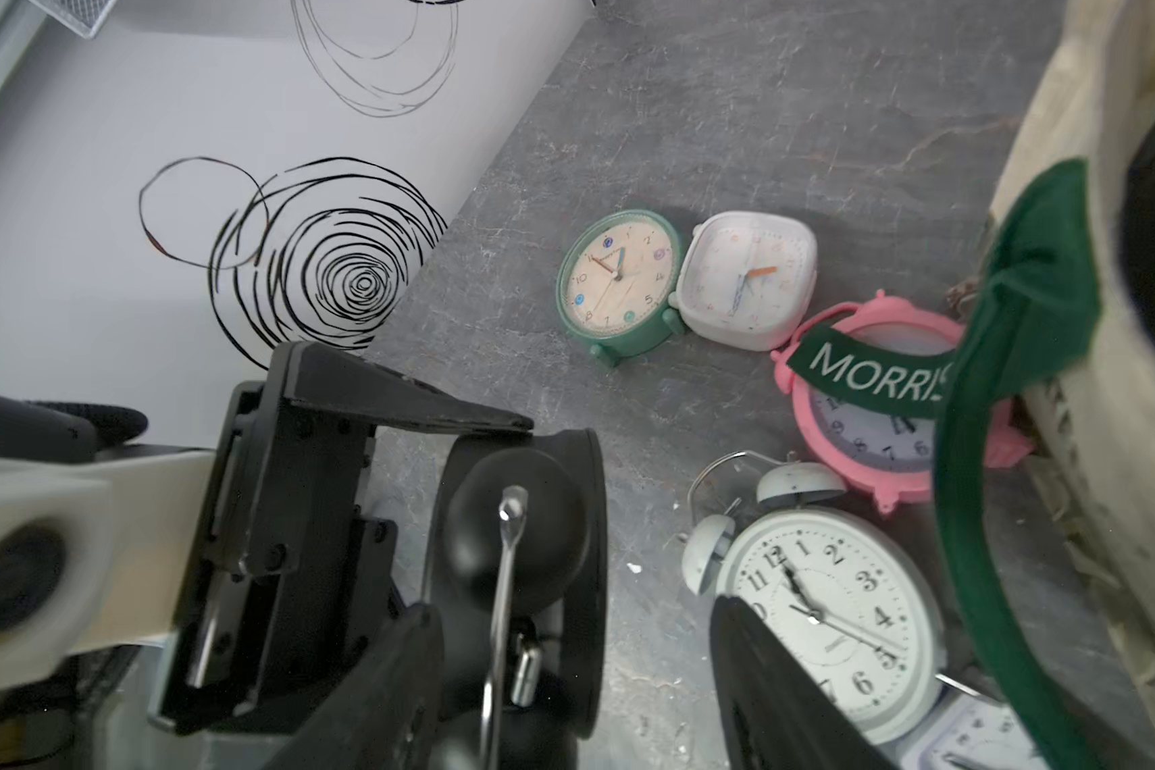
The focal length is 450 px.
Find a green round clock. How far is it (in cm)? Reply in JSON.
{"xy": [617, 275], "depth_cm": 40.6}
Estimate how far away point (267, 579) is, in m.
0.146
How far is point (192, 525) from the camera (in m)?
0.143
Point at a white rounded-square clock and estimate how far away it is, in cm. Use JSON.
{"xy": [748, 275], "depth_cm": 34.0}
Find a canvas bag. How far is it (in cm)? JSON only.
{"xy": [1054, 343], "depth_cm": 11.3}
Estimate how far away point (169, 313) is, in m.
0.538
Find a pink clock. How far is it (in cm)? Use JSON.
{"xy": [869, 444], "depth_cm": 27.2}
